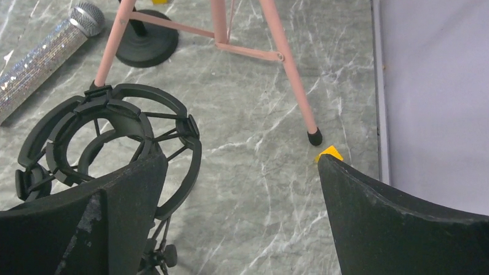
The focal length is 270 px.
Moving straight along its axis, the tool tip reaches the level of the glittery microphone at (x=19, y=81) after 21.0 cm.
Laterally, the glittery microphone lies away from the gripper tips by 32.6 cm left.
